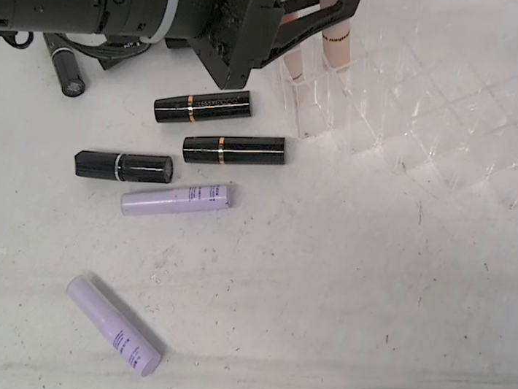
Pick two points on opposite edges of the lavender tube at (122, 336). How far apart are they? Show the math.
Real span ≈ 8.3 cm
Edges: (71, 281), (154, 369)
Span in pixels = sqrt((154 - 71)^2 + (369 - 281)^2) = 121 px
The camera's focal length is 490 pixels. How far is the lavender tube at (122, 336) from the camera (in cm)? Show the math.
Distance from the camera = focal length * real span / span in pixels = 490 * 8.3 / 121 = 33.6 cm
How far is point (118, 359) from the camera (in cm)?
32.9
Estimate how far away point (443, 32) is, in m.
0.425
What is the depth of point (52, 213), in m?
0.388
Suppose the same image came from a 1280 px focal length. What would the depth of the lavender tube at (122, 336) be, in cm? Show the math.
Distance from the camera = focal length * real span / span in pixels = 1280 * 8.3 / 121 = 87.8 cm
